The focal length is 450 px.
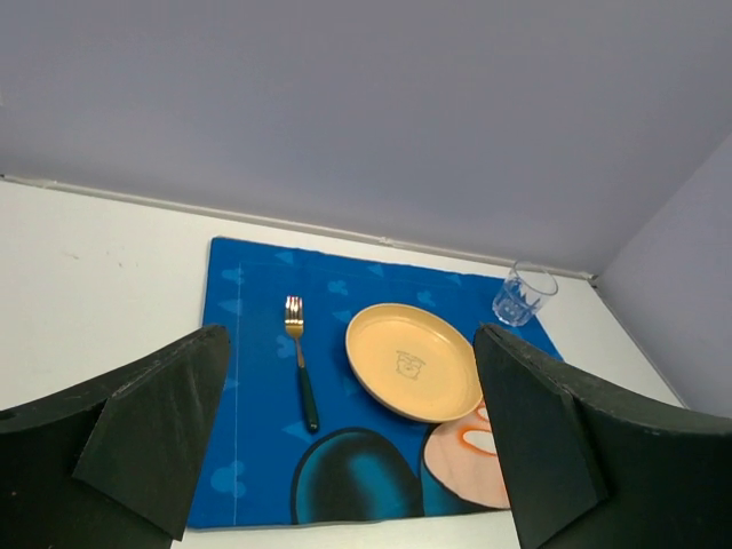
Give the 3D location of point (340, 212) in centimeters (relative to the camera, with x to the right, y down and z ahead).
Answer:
(-5.1, -12.1, 78.5)

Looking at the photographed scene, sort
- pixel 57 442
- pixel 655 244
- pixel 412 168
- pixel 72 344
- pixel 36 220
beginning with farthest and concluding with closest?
pixel 655 244, pixel 412 168, pixel 36 220, pixel 72 344, pixel 57 442

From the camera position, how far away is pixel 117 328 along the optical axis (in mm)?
499

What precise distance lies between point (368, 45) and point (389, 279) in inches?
13.68

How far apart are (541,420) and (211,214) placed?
696mm

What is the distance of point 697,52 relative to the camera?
0.700 m

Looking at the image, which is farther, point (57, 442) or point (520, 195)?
point (520, 195)

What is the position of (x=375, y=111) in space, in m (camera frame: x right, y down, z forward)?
(0.010, -0.255, 0.672)

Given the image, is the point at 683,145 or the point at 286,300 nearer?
the point at 286,300

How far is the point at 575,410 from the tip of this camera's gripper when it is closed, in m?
0.082

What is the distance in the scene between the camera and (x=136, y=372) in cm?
10.0

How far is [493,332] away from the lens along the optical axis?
13.4 cm

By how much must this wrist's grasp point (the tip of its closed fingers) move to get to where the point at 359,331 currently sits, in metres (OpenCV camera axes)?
(-0.007, 0.052, 0.462)

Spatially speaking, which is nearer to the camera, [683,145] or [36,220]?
[36,220]

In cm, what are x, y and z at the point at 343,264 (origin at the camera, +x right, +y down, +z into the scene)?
(-4.1, -2.6, 72.5)

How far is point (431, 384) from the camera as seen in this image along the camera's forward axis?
0.593 metres

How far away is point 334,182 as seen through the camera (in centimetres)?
74.1

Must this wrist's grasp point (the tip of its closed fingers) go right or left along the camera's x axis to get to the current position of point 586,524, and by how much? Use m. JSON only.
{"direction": "right", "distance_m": 0.044}

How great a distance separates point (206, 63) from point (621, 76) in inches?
24.77

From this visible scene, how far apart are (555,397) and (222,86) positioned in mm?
639

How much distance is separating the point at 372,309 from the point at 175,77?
16.07 inches

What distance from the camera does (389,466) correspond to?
0.491 m

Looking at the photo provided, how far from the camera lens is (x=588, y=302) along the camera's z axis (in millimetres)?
928

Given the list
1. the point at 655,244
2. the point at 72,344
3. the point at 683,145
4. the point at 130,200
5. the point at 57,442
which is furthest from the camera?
the point at 655,244

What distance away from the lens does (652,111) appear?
76.0cm

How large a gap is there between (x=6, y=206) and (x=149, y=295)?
0.231 metres

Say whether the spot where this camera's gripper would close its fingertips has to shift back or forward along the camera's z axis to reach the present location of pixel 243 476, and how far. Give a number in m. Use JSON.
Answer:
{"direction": "forward", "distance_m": 0.277}
